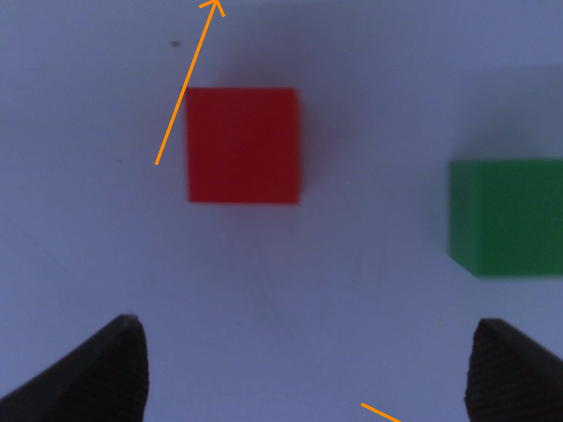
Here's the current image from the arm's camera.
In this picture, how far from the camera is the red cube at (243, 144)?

It's roughly 22.6 centimeters from the lens.

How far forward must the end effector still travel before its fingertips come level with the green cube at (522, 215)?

The green cube at (522, 215): 11.3 centimeters.

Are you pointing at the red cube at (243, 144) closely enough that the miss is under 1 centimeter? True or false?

False

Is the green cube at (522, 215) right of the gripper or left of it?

Hmm, right.

